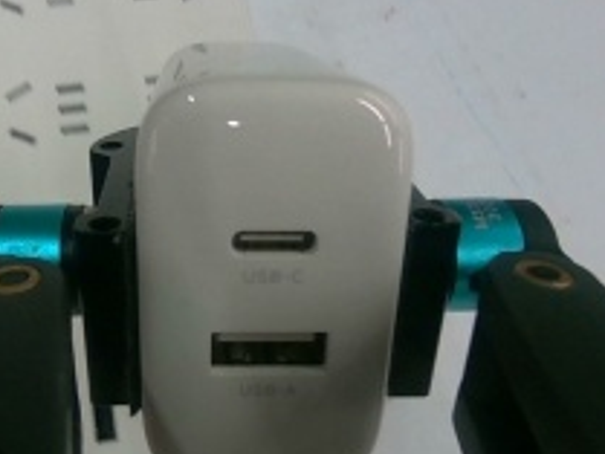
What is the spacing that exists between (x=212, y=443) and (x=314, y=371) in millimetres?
18

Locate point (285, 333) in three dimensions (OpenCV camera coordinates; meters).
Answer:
(-0.003, 0.014, 0.084)

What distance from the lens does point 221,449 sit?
0.09m

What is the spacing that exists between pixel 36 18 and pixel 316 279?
5.38 inches

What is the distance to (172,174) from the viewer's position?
0.08 m

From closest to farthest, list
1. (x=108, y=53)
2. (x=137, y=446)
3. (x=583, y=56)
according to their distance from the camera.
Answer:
(x=137, y=446) < (x=108, y=53) < (x=583, y=56)

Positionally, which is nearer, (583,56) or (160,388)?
(160,388)

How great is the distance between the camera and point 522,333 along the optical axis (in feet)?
0.23

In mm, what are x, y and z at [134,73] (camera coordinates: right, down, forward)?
(-48, -44, 174)

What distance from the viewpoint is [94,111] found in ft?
0.55

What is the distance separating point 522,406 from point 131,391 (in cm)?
5.2

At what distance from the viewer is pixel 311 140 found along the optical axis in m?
0.08

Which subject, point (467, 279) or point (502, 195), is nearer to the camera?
point (467, 279)

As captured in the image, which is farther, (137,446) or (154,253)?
(137,446)

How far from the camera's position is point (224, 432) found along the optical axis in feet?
0.29

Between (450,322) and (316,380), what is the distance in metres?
0.13

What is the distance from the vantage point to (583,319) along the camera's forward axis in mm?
73

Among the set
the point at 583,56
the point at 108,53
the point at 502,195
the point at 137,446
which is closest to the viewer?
the point at 137,446

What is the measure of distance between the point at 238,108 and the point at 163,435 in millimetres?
47

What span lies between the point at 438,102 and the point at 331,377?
16.5 cm

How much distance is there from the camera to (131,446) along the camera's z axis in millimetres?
146

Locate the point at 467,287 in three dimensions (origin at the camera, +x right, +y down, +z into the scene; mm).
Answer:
(22, 8, 93)

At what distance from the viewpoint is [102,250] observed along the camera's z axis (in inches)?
3.17
